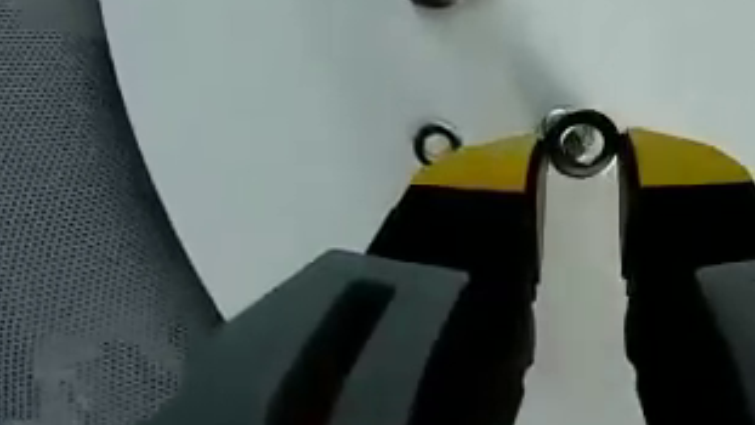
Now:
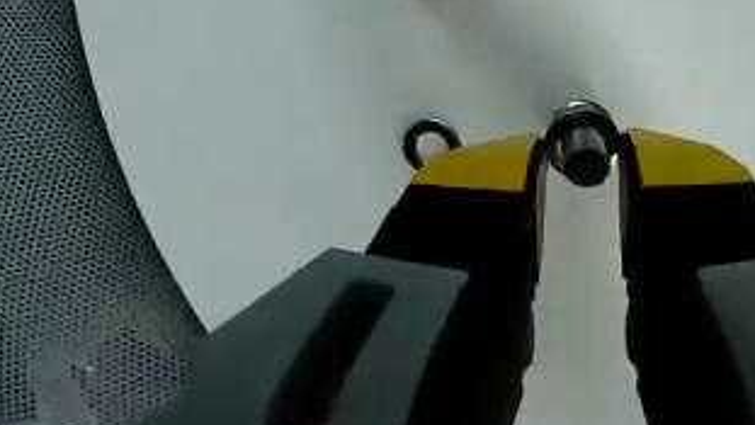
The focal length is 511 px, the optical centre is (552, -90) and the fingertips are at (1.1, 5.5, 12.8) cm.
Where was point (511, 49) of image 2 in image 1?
[509, 67]
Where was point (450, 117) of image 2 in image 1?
[454, 121]
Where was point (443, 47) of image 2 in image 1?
[446, 64]
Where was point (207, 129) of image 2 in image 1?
[228, 137]
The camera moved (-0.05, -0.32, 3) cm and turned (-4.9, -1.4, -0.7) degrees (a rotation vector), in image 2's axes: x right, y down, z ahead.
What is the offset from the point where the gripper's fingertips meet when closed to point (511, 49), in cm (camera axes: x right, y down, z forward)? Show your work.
Match in image 1: (509, 67)
Lens distortion: small
Corrected for the turn = (509, 67) rotated by (4.9, 1.4, 0.7) degrees = (521, 20)
Disparity in y = 20 − 49 = -29 px
Pixels from centre = 20 − (-90) = 110 px
Depth = (focal length × move down − pixels from centre × move ahead) ÷ disparity = (511 × (-0.32) − 110 × 3) ÷ (-29) = (-163.52 − 330) ÷ (-29) = -493.52 ÷ (-29) = 17.0 cm
Right of the camera ≈ -1.4 cm
Down from the camera ≈ 4.8 cm
Offset = (right, down, depth) − fingertips = (-1.4, 4.8, 17.0) − (1.1, 5.5, 12.8) = (-2.5, -0.7, 4.2) cm
If I closed now, would that point be between the fingertips? no
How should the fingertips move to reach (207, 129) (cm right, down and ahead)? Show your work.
Match in image 1: (228, 137)
Lens distortion: too large to triangulate
Depth ≈ 15.9 cm
Right of the camera ≈ -14.1 cm
Down from the camera ≈ 9.0 cm
Offset = (right, down, depth) − fingertips = (-14.1, 9.0, 15.9) − (1.1, 5.5, 12.8) = (-15.2, 3.5, 3.1) cm
If I closed now, would that point be between the fingertips? no
